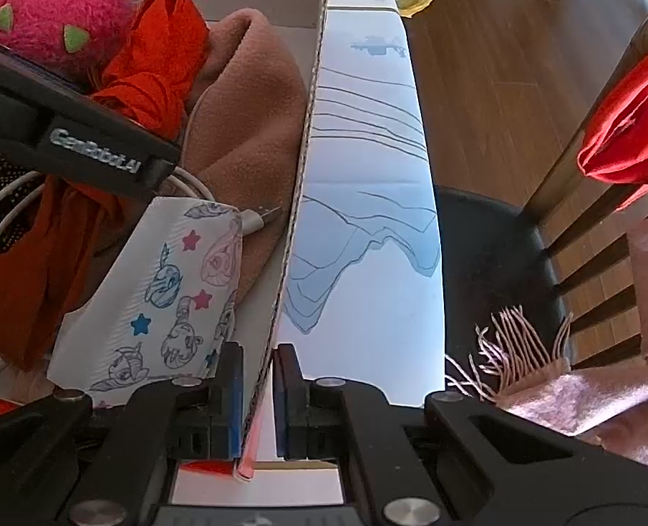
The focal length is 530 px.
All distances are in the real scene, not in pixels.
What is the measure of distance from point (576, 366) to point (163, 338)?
512 mm

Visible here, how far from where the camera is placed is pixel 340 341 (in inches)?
9.65

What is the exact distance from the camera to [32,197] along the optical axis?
21.4cm

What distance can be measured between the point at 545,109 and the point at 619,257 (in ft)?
2.97

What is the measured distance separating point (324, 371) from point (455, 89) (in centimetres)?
120.2

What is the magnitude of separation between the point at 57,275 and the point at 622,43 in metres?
1.84

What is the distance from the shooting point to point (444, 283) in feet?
1.97

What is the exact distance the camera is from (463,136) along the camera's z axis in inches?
48.19

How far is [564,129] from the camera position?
1.27 meters

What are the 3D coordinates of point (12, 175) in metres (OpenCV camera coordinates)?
(-0.146, -0.040, 0.219)

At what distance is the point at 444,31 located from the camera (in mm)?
1383

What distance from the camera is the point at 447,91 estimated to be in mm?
1281

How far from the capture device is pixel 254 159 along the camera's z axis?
0.24m

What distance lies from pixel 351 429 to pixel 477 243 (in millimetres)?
573

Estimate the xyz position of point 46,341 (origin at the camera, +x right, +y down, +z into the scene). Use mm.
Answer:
(-107, 32, 188)

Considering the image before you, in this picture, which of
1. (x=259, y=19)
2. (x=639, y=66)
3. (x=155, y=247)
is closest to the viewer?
(x=155, y=247)

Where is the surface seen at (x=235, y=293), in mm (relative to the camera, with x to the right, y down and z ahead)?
(-39, 13, 233)

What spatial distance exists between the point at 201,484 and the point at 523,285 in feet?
1.64

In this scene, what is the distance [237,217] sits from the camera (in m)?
0.23

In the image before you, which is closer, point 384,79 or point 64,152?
point 64,152

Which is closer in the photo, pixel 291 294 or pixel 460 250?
pixel 291 294

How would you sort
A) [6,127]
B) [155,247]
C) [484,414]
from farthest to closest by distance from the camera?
[155,247] > [6,127] > [484,414]

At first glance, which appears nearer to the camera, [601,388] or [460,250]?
[601,388]
